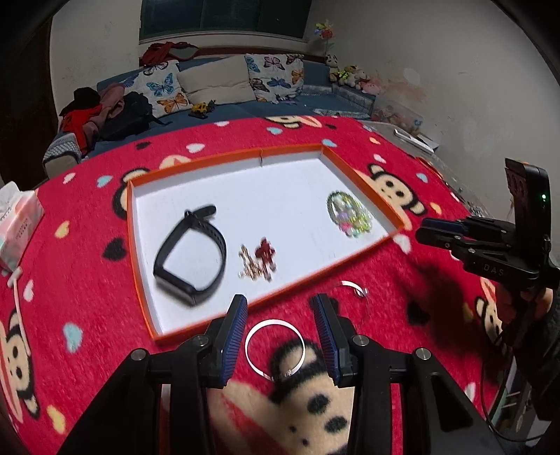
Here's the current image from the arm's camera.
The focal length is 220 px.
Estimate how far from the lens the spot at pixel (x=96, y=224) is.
7.8 inches.

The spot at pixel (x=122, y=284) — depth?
6.6 inches.

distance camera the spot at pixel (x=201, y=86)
48.4 inches.

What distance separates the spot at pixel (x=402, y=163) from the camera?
16.6 inches.

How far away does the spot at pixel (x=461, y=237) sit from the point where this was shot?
6.0 inches.

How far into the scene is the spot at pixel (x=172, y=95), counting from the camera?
44.1 inches.

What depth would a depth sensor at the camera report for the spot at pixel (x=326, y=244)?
9.5 inches.

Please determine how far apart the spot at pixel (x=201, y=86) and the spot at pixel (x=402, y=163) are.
61.6 inches.

